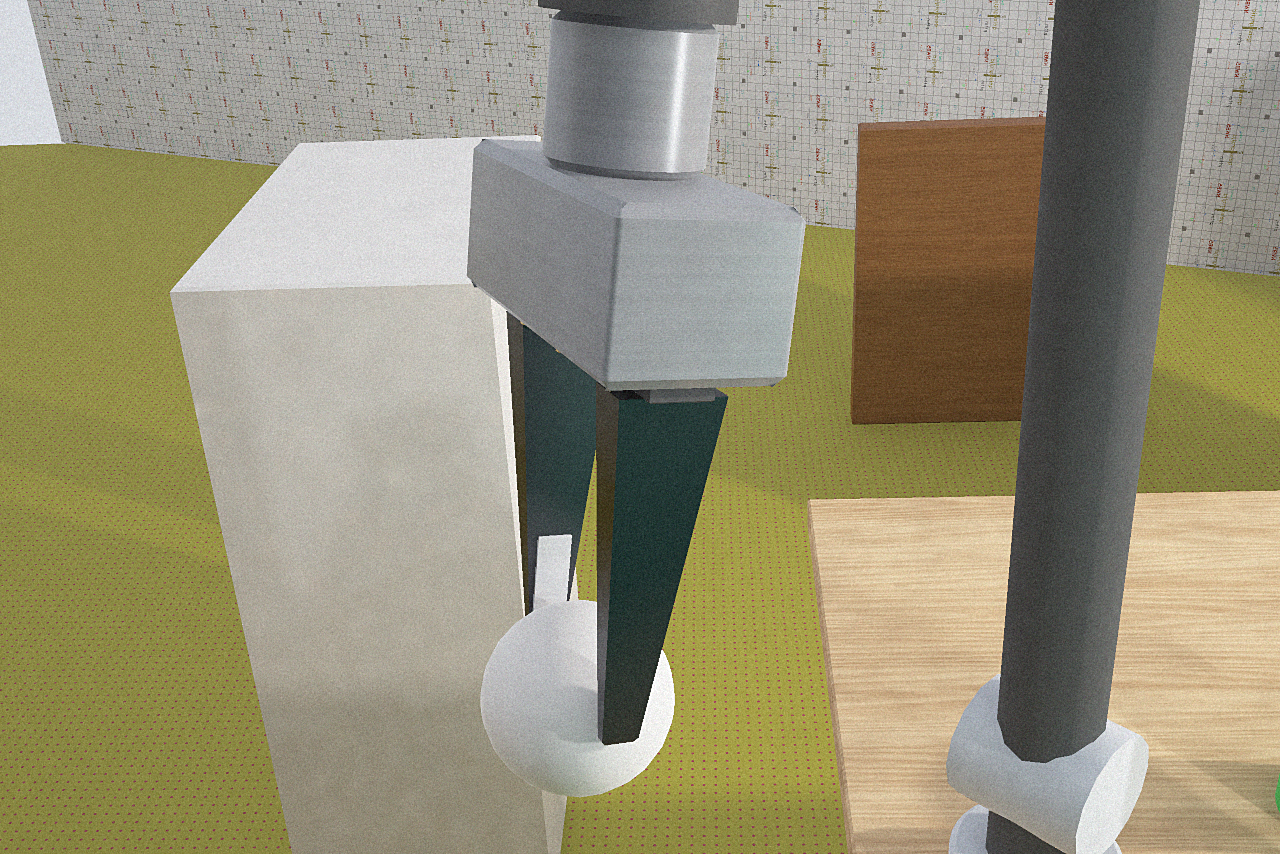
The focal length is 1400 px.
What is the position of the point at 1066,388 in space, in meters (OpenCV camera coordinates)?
(0.201, -0.018, 0.661)

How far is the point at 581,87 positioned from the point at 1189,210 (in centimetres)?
352.7

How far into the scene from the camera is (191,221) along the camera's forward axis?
14.282 ft

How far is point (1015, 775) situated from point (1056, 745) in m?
0.031

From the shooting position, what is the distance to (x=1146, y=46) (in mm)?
579

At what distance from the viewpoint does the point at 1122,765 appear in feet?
2.524

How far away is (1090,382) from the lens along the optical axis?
2.147ft

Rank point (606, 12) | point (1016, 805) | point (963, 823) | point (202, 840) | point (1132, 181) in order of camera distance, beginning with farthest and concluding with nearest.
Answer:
point (202, 840) > point (963, 823) > point (1016, 805) > point (1132, 181) > point (606, 12)

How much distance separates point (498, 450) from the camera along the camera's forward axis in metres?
1.512

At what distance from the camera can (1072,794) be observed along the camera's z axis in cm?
75.3

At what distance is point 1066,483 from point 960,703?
14.50 inches

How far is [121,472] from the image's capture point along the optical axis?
2.938 metres

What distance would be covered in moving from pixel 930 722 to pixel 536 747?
59.6 cm

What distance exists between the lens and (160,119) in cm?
496.5

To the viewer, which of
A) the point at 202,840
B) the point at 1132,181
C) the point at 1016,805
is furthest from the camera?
the point at 202,840

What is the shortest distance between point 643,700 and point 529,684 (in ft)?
0.126

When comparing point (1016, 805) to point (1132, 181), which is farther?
point (1016, 805)

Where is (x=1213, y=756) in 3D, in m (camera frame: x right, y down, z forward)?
(0.388, 0.223, 0.948)

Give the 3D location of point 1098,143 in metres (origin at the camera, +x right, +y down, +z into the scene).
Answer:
(0.197, -0.122, 0.603)

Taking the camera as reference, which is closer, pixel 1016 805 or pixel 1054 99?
pixel 1054 99

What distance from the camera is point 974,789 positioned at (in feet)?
2.624

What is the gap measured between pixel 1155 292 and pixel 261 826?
1.679m
